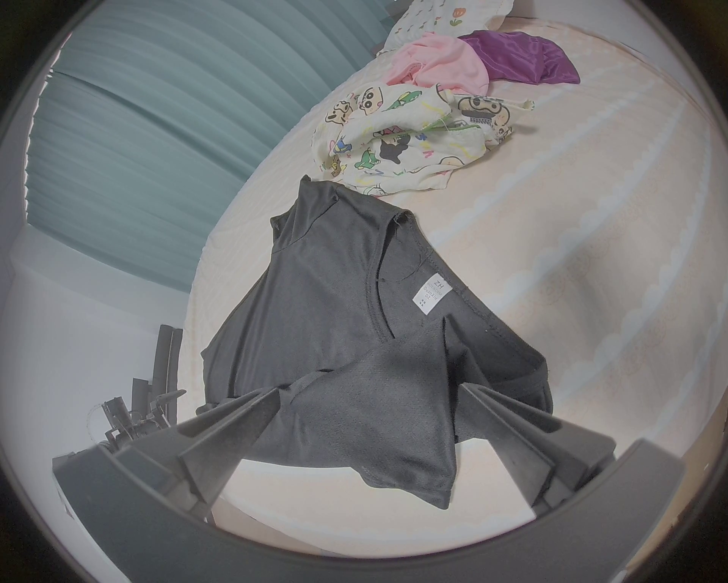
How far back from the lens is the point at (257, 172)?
The estimated depth of the point at (257, 172) from the camera is 84.9 cm.
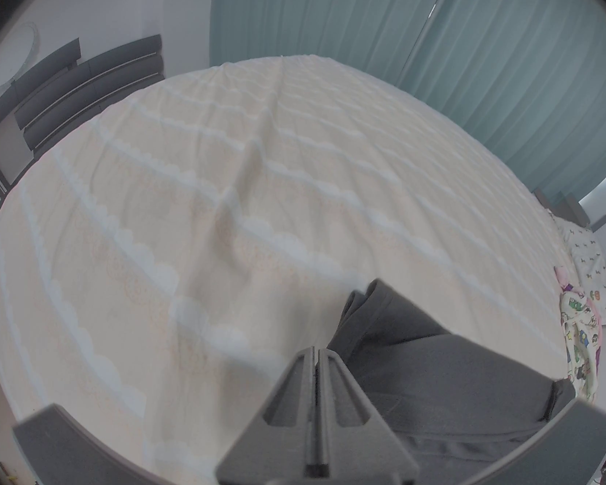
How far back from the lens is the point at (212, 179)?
The estimated depth of the point at (212, 179) from the camera is 16.2 cm.
